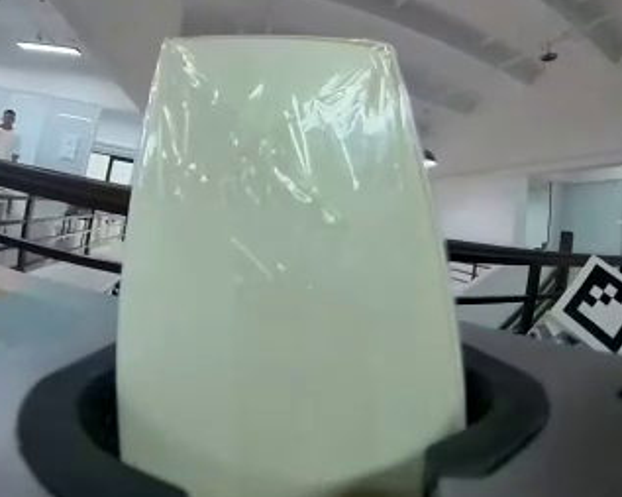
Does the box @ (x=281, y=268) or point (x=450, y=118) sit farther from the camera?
point (x=450, y=118)
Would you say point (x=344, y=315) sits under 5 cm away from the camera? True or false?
false
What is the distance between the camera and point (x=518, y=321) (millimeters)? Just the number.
1419
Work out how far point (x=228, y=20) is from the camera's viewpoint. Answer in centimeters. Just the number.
346.6
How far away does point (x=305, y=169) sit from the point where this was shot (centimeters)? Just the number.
7.7
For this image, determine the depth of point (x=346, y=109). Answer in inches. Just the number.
3.1
